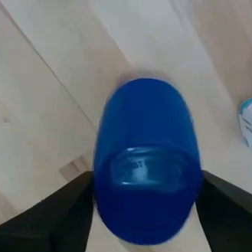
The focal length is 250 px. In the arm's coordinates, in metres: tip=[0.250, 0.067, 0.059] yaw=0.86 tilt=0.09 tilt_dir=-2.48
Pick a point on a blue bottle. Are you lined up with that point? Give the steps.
Blue bottle: pixel (145, 162)
Where the gripper would land: (147, 180)
Gap right in the image ~ -0.001 m
Gap up in the image ~ 0.019 m
Image right, in the arm's axes = (cos(yaw), sin(yaw)) = (cos(0.86), sin(0.86)) = (0.652, 0.758)
Image up, in the arm's axes = (-sin(yaw), cos(yaw)) = (-0.758, 0.652)
Move = gap right * image right + gap up * image up = -0.001 * (0.652, 0.758) + 0.019 * (-0.758, 0.652) = (-0.015, 0.012) m
Goal = tip + move = (0.250, 0.067) + (-0.015, 0.012) = (0.235, 0.079) m
Distance to move = sqrt((-0.015)**2 + 0.012**2) = 0.019 m
Lined up (within 0.02 m)? 0.019 < 0.02, so yes
